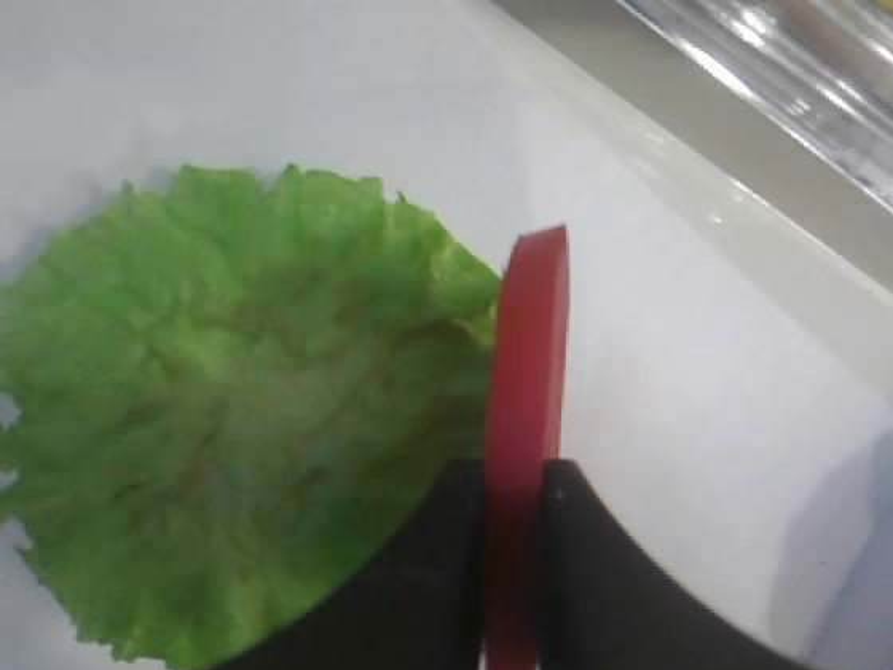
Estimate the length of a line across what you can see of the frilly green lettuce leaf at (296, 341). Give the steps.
True span: about 11.0 cm
Opposite edges: (28, 531), (450, 233)
Apparent span = sqrt((450 - 28)^2 + (531 - 233)^2) = 517 px
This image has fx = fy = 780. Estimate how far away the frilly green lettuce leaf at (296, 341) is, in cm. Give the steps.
Depth = focal length * true span / apparent span = 780 * 11.0 / 517 = 16.6 cm
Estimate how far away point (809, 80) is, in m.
0.18
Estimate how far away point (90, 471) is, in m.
0.17
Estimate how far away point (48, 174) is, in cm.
17.6
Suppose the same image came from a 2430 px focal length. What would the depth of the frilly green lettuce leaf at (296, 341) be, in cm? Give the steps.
Depth = focal length * true span / apparent span = 2430 * 11.0 / 517 = 51.7 cm
